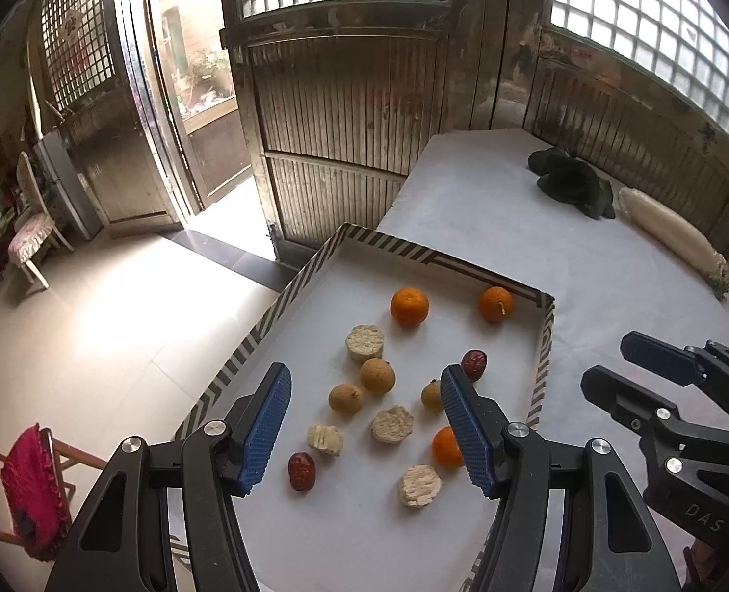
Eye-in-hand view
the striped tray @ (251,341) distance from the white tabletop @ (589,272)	39.6 centimeters.
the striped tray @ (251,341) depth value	22.8 centimeters.
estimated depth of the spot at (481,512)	16.6 centimeters.
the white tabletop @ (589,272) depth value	31.1 centimeters.
